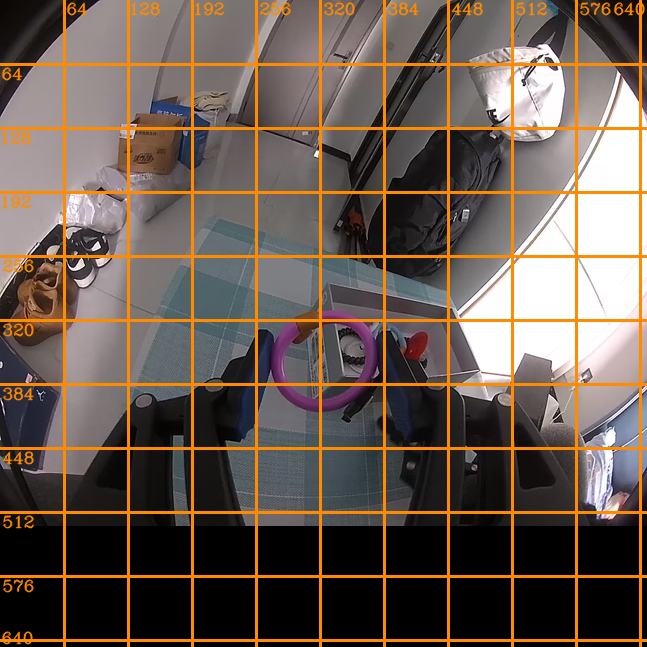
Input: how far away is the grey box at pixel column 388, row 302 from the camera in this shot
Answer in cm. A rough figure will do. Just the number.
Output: 27
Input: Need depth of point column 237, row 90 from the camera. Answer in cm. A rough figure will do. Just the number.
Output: 183
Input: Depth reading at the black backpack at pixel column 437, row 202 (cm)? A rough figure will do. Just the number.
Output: 50
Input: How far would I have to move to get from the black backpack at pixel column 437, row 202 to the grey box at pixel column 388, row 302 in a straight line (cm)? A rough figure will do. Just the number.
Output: 36
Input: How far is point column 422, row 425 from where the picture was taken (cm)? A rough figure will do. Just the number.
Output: 6
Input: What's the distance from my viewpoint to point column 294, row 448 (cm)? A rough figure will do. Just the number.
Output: 17
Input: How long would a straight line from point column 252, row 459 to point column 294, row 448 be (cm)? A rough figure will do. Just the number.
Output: 4
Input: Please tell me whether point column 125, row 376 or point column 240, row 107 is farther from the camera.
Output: point column 240, row 107
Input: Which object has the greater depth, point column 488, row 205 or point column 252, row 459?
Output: point column 488, row 205
